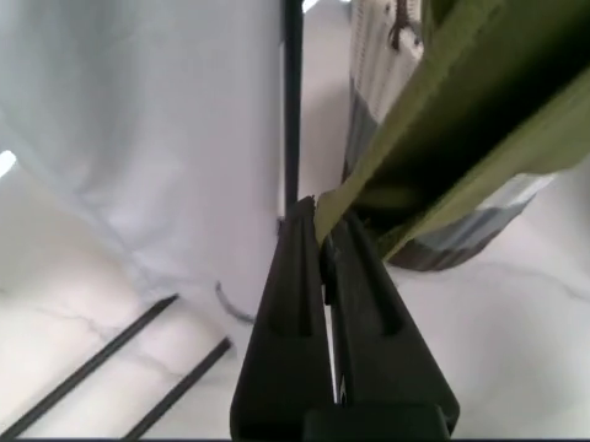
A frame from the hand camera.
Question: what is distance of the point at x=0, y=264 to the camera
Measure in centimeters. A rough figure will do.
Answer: 79cm

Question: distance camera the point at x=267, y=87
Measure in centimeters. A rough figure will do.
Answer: 27cm

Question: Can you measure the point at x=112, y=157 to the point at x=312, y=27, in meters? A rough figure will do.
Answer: 1.23m

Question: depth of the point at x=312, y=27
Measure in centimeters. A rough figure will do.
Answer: 138cm

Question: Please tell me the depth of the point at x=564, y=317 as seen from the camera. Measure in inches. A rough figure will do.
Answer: 30in

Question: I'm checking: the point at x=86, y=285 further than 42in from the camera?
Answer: Nope

